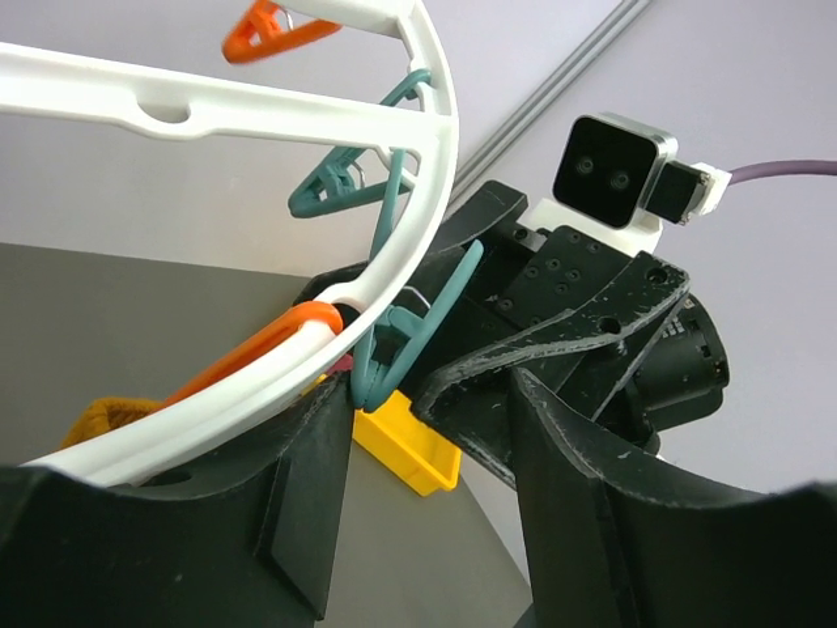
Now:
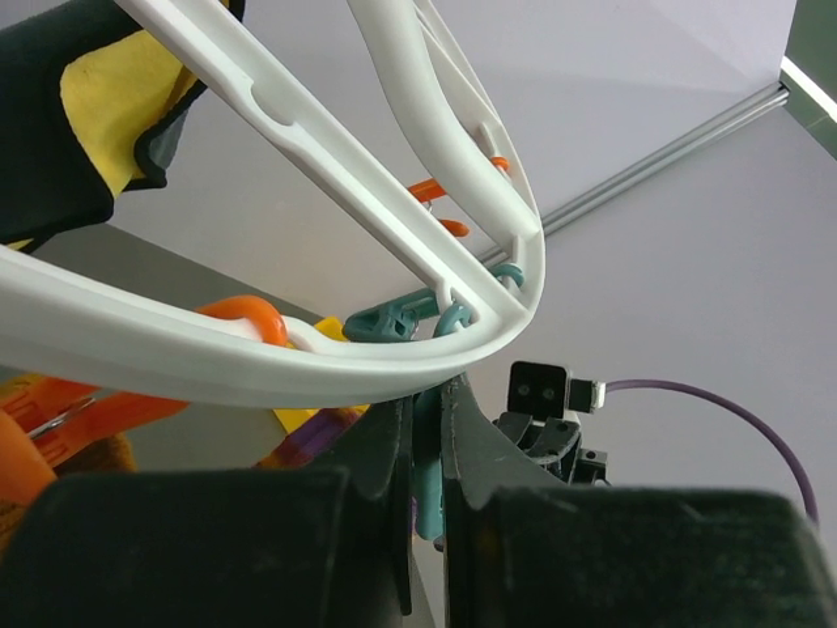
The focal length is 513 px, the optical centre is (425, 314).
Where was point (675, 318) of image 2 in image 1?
hidden
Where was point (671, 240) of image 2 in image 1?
[651, 103]
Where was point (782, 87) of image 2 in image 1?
out of view
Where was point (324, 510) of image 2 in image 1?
on the gripper
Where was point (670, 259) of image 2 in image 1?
[654, 125]
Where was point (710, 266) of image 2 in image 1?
[698, 121]
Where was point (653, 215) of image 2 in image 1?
[626, 81]
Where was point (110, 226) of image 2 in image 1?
[71, 251]
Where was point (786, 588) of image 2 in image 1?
on the gripper
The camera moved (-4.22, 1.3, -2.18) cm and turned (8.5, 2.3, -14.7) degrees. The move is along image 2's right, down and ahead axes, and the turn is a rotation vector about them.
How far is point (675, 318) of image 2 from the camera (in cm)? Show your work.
Match in image 1: hidden, so can't triangulate
Estimated depth ≈ 87.6 cm
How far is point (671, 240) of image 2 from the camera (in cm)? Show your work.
Match in image 1: (651, 103)
Lens distortion: small
Corrected for the turn = (651, 103) rotated by (-8.5, -2.3, 14.7) degrees = (653, 246)
Parallax in x = 653 - 671 = -18 px
Pixels from centre = 653 - 425 = 228 px
Depth = (focal length · move right - pixels from centre · move ahead) / parallax = (513 · (-4.22) - 228 · (-2.18)) / (-18) = (-2164.86 - (-497.04)) / (-18) = -1667.82 / (-18) = 92.7 cm
